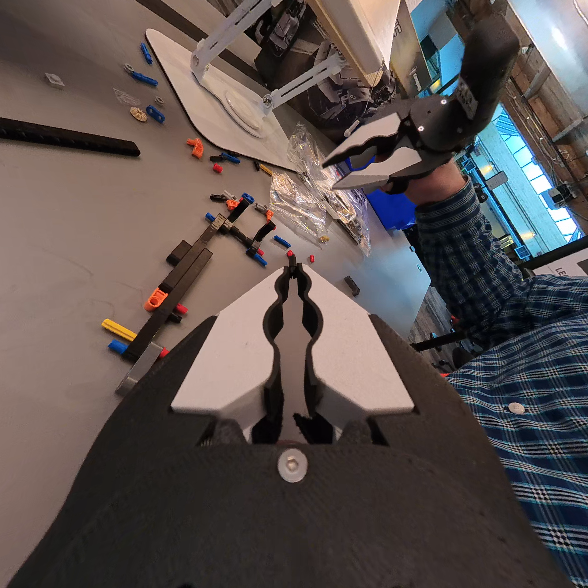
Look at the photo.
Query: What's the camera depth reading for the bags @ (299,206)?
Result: 37.7 centimeters.
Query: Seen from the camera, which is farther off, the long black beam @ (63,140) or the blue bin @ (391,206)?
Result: The blue bin.
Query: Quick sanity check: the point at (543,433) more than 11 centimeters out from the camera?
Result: Yes.
